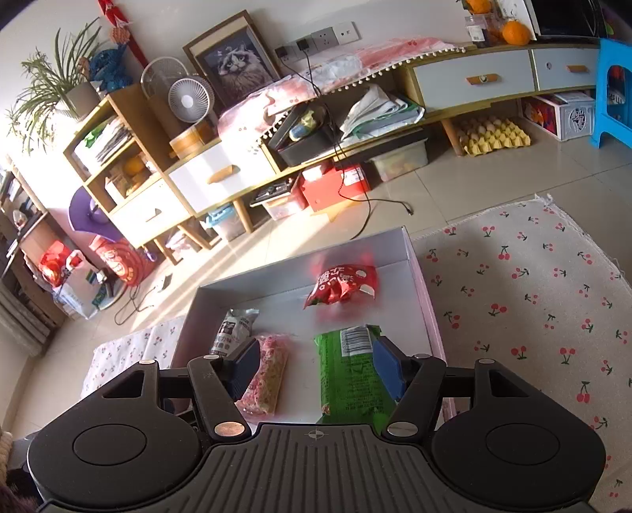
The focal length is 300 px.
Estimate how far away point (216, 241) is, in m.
1.252
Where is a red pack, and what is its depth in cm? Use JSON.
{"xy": [342, 284], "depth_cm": 27.1}
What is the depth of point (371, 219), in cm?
90.7
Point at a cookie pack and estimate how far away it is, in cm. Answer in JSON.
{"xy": [233, 330], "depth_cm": 28.6}
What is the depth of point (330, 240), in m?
0.924
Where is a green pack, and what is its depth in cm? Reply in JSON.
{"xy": [352, 367], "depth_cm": 18.2}
